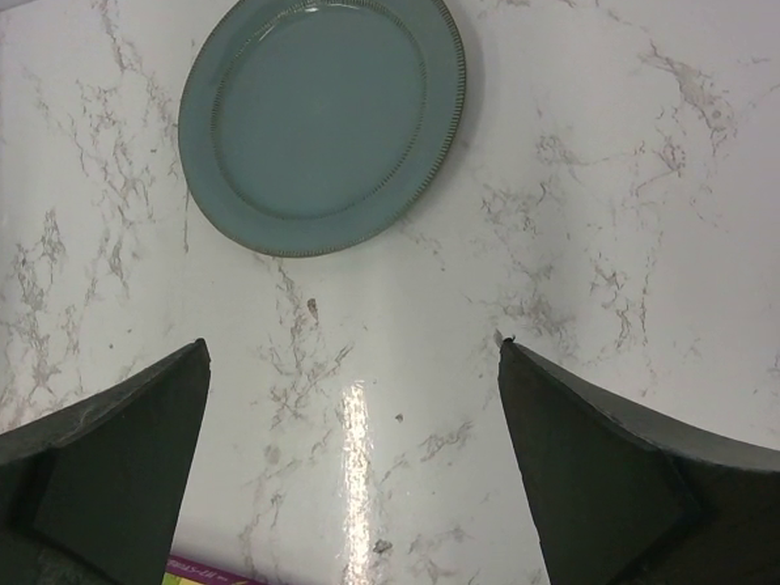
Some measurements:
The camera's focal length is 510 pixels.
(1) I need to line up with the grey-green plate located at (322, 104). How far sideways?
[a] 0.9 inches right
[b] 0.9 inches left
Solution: b
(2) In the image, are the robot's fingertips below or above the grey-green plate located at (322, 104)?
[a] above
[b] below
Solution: b
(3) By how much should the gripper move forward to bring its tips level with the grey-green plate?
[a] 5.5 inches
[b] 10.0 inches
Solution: b
